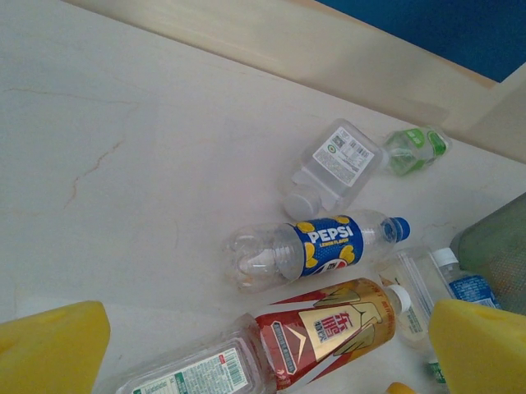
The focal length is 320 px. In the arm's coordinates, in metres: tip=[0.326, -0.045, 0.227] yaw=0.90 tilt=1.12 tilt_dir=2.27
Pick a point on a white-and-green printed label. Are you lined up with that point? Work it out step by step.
White-and-green printed label: pixel (219, 373)
Spot straight below the gripper: (178, 380)
Gap right in the image ≈ 0.028 m
Gap up in the image ≈ 0.005 m
Image right, in the arm's axes = (cos(yaw), sin(yaw)) = (cos(0.90), sin(0.90)) = (0.622, 0.783)
Image up, in the arm's axes = (-sin(yaw), cos(yaw)) = (-0.783, 0.622)
Move = gap right × image right + gap up × image up = 0.028 × (0.622, 0.783) + 0.005 × (-0.783, 0.622) = (0.014, 0.025) m
Goal = tip + move = (0.326, -0.045) + (0.014, 0.025) = (0.340, -0.020) m
Length of the move = √(0.014² + 0.025²) = 0.029 m
Lined up (within 0.02 m)? 0.029 ≥ 0.02, so no
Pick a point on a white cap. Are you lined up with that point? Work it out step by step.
White cap: pixel (400, 291)
Spot straight below the gripper: (178, 380)
Gap right in the image ≈ 0.218 m
Gap up in the image ≈ 0.091 m
Image right, in the arm's axes = (cos(yaw), sin(yaw)) = (cos(0.90), sin(0.90)) = (0.622, 0.783)
Image up, in the arm's axes = (-sin(yaw), cos(yaw)) = (-0.783, 0.622)
Move = gap right × image right + gap up × image up = 0.218 × (0.622, 0.783) + 0.091 × (-0.783, 0.622) = (0.064, 0.227) m
Goal = tip + move = (0.326, -0.045) + (0.064, 0.227) = (0.390, 0.182) m
Length of the move = √(0.064² + 0.227²) = 0.236 m
Lined up (within 0.02 m)? 0.236 ≥ 0.02, so no
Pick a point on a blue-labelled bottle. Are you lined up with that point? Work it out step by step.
Blue-labelled bottle: pixel (269, 256)
Spot straight below the gripper: (178, 380)
Gap right in the image ≈ 0.065 m
Gap up in the image ≈ 0.100 m
Image right, in the arm's axes = (cos(yaw), sin(yaw)) = (cos(0.90), sin(0.90)) = (0.622, 0.783)
Image up, in the arm's axes = (-sin(yaw), cos(yaw)) = (-0.783, 0.622)
Move = gap right × image right + gap up × image up = 0.065 × (0.622, 0.783) + 0.100 × (-0.783, 0.622) = (-0.038, 0.113) m
Goal = tip + move = (0.326, -0.045) + (-0.038, 0.113) = (0.288, 0.068) m
Length of the move = √((-0.038)² + 0.113²) = 0.119 m
Lined up (within 0.02 m)? 0.119 ≥ 0.02, so no
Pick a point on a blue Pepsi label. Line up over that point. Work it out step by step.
Blue Pepsi label: pixel (333, 240)
Spot straight below the gripper: (178, 380)
Gap right in the image ≈ 0.132 m
Gap up in the image ≈ 0.128 m
Image right, in the arm's axes = (cos(yaw), sin(yaw)) = (cos(0.90), sin(0.90)) = (0.622, 0.783)
Image up, in the arm's axes = (-sin(yaw), cos(yaw)) = (-0.783, 0.622)
Move = gap right × image right + gap up × image up = 0.132 × (0.622, 0.783) + 0.128 × (-0.783, 0.622) = (-0.018, 0.183) m
Goal = tip + move = (0.326, -0.045) + (-0.018, 0.183) = (0.308, 0.138) m
Length of the move = √((-0.018)² + 0.183²) = 0.184 m
Lined up before moving (within 0.02 m)? 0.184 ≥ 0.02, so no
